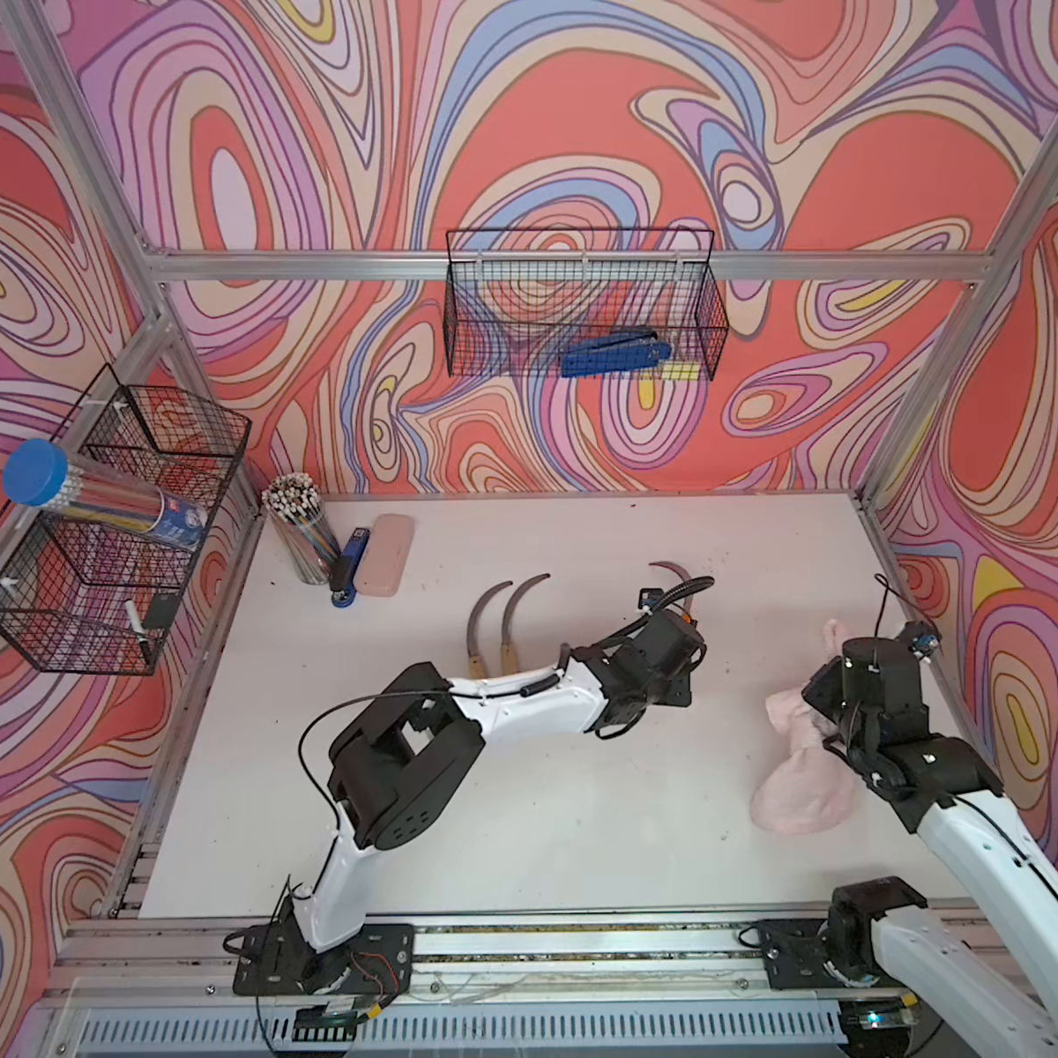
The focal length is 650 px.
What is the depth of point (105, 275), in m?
0.85
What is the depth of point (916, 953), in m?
0.59
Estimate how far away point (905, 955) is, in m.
0.60
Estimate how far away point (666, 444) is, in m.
1.19
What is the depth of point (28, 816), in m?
0.72
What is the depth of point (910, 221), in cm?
89.8
